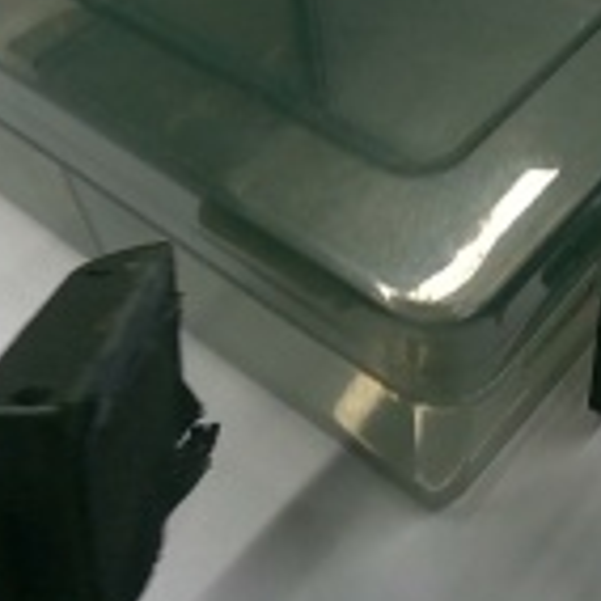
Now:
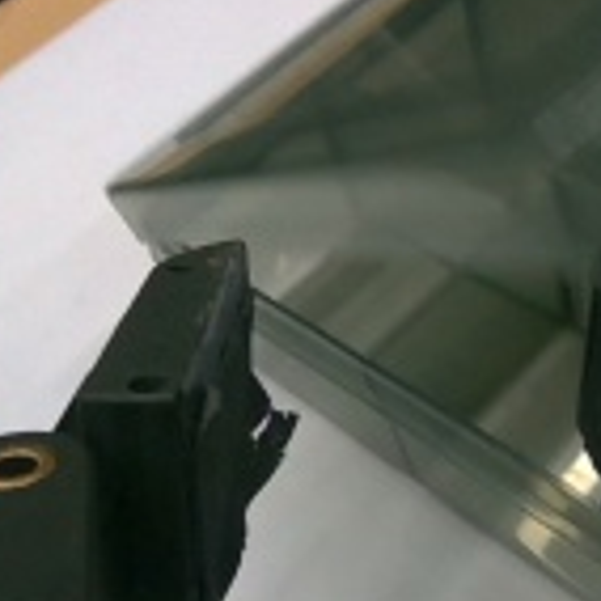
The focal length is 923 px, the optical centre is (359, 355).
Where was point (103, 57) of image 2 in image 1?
out of view
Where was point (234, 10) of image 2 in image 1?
out of view
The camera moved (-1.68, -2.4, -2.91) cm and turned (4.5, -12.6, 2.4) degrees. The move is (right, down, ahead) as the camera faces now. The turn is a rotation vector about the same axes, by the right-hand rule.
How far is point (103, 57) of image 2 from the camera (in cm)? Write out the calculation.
In image 1: out of view, so can't triangulate
Estimated depth ≈ 31.5 cm
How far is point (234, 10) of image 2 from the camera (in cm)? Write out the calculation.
In image 1: out of view, so can't triangulate
Estimated depth ≈ 31.2 cm
